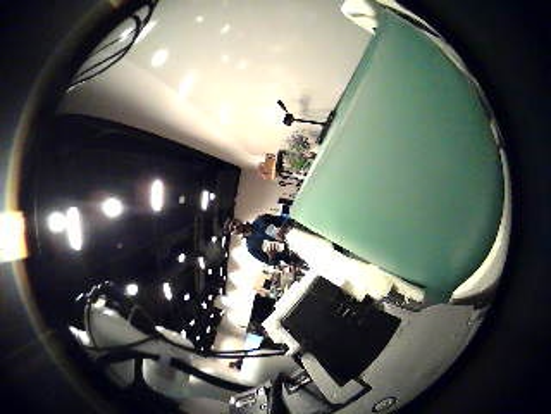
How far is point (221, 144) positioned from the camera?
2264 mm

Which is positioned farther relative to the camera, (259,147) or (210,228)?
(210,228)

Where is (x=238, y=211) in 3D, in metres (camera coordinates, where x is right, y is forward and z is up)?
(-1.599, 5.565, -0.315)

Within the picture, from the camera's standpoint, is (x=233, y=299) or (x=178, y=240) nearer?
(x=178, y=240)

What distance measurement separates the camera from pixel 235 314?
621.0 cm

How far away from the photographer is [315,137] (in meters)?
1.509

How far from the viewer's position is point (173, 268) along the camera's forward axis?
2899mm

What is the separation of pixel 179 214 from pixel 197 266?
2232 mm

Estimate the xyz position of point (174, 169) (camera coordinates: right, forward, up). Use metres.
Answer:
(-2.433, 2.638, 0.823)

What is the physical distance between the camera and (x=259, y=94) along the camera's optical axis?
83.9 cm

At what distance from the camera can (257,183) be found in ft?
17.650

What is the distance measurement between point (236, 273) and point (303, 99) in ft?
24.073

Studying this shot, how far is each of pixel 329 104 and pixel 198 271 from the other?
5.612 meters

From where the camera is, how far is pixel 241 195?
5.496m

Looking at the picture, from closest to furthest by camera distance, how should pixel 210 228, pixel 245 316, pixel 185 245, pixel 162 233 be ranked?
pixel 162 233 → pixel 185 245 → pixel 210 228 → pixel 245 316

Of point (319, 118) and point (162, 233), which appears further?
point (162, 233)

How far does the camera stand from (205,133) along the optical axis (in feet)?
5.782

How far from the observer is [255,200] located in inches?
212.98

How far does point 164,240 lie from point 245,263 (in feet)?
13.847

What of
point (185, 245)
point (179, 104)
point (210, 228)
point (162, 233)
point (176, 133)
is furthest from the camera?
point (210, 228)

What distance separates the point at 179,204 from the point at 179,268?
1935 millimetres

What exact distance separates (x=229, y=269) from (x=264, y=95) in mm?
7330

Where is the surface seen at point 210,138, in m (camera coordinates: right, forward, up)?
(-1.118, 1.996, 1.126)
